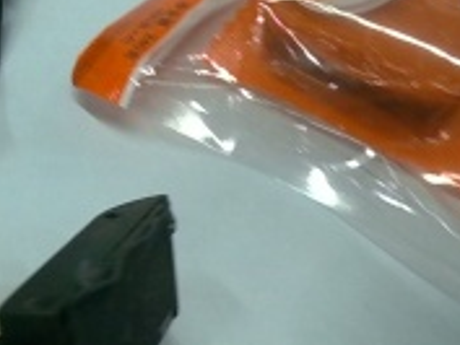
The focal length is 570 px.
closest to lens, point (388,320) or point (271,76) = point (388,320)
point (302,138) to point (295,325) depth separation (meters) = 0.022
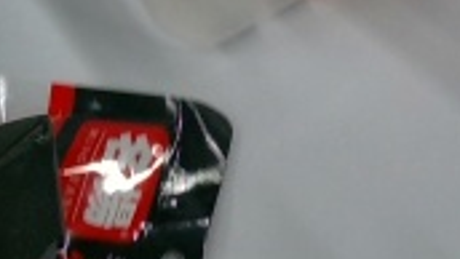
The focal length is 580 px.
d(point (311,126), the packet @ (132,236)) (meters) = 0.073
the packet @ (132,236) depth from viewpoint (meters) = 0.193
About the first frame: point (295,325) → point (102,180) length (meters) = 0.065
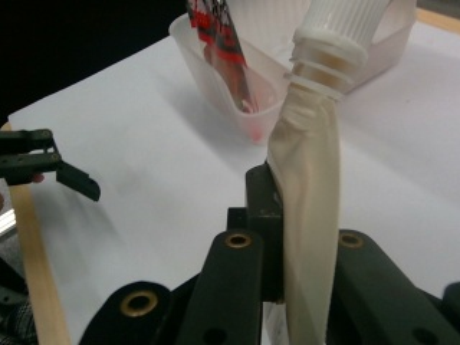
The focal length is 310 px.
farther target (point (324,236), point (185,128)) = point (185,128)
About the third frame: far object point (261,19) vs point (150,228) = point (261,19)
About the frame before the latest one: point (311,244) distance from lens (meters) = 0.192
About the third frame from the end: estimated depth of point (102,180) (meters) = 0.158
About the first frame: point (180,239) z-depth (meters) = 0.145
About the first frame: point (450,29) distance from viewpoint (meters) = 0.133
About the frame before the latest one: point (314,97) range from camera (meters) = 0.218
